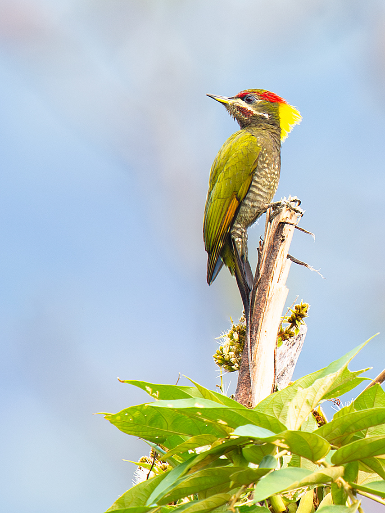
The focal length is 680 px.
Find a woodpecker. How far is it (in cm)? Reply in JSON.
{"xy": [245, 175], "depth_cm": 57.2}
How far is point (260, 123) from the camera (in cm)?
63.2
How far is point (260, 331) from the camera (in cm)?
45.5
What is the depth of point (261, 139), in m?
0.605
